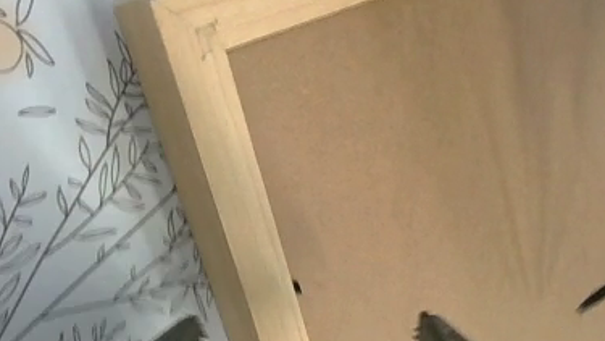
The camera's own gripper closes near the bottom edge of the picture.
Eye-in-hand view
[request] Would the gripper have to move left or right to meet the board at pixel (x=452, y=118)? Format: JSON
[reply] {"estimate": "right"}
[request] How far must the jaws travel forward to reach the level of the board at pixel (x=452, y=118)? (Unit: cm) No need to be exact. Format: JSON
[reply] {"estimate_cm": 10}
